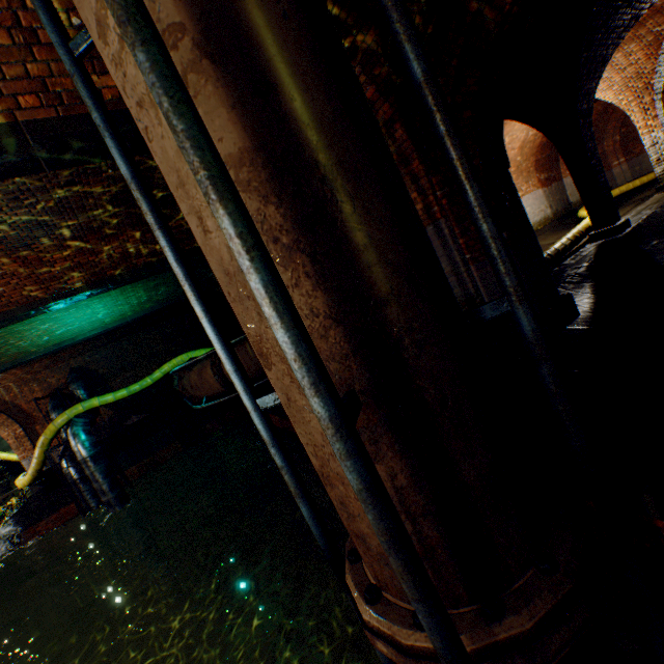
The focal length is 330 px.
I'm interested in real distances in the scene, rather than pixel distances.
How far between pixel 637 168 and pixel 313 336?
2553 centimetres

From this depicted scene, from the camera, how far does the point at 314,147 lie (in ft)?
3.92

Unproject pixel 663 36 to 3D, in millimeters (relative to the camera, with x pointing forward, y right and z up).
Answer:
(8617, 8604, 7661)

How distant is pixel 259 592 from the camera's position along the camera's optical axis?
10.1 meters

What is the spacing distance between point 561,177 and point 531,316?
20069mm

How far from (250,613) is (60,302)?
9831 millimetres

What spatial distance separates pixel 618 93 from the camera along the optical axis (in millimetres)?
10031

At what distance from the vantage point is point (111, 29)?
4.10 feet

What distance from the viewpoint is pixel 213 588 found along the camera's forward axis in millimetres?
11422

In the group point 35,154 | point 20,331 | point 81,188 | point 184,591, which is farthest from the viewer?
point 184,591

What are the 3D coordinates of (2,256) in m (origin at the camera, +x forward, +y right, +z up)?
(5.23, -5.19, 1.19)

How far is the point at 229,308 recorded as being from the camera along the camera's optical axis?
18.2 meters

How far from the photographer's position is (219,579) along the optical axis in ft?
38.3

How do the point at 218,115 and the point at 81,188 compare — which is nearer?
the point at 218,115

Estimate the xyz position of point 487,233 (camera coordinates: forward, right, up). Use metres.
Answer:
(1.47, 0.69, 0.44)

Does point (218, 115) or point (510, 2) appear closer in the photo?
point (218, 115)

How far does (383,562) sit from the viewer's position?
58.8 inches

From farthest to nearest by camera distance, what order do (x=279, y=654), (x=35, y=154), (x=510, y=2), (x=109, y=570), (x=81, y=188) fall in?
(x=109, y=570) > (x=279, y=654) > (x=81, y=188) > (x=510, y=2) > (x=35, y=154)

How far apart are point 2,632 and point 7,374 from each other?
8.83 m

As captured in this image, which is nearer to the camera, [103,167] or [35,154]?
[35,154]

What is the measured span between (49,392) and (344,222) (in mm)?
18092

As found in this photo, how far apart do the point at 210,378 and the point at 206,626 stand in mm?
8356

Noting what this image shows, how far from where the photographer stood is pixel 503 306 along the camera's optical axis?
155 centimetres
